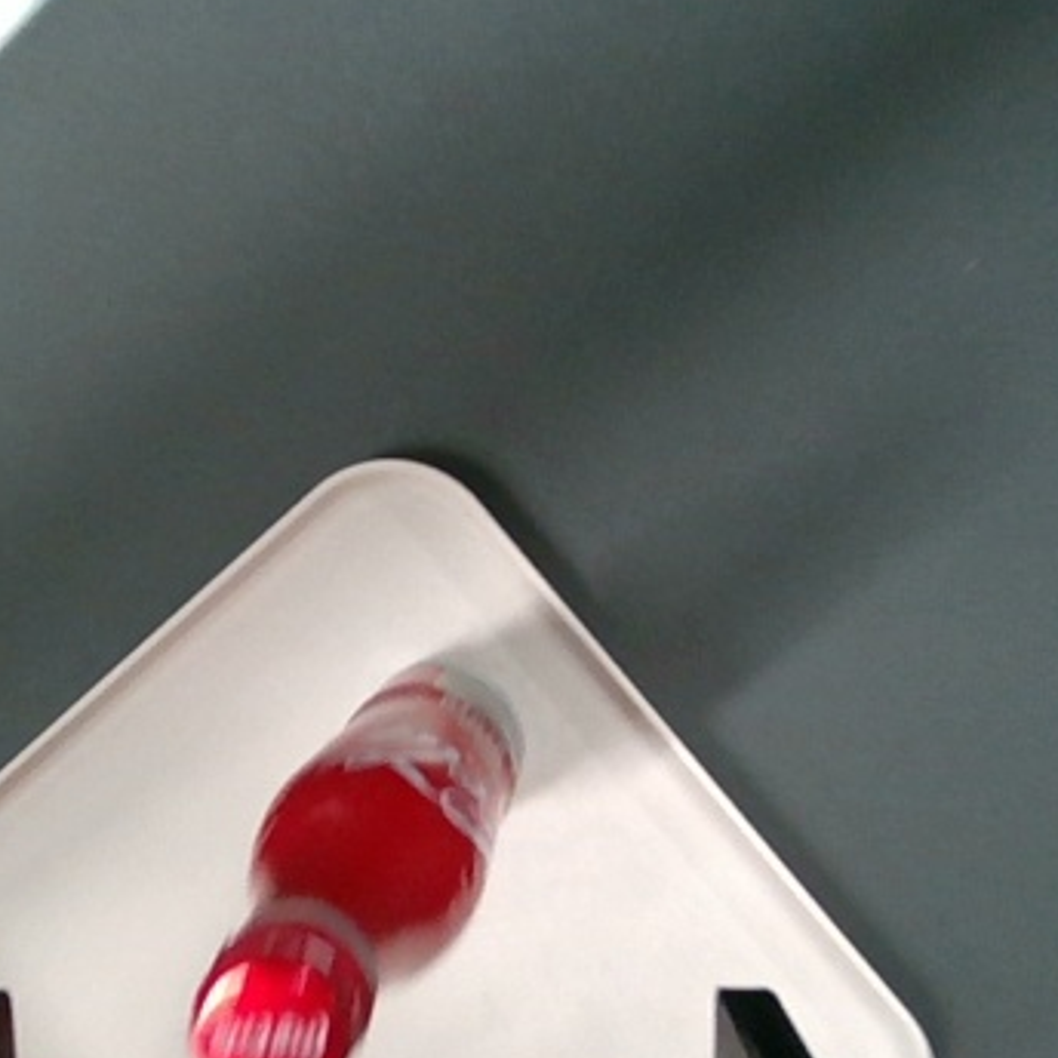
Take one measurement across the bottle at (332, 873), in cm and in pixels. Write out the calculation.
True size ≈ 4.5 cm
Endpoints: (260, 830), (448, 942)
Size in pixels = √((448 − 260)² + (942 − 830)²) = 219 px
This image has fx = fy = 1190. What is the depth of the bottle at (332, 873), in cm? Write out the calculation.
Distance = focal length × true size ÷ size in pixels = 1190 × 4.5 ÷ 219 = 24.5 cm
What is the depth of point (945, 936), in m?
0.35
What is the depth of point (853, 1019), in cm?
35.6
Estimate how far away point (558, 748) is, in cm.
35.8
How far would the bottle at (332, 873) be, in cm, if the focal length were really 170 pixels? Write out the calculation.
Distance = focal length × true size ÷ size in pixels = 170 × 4.5 ÷ 219 = 3.5 cm
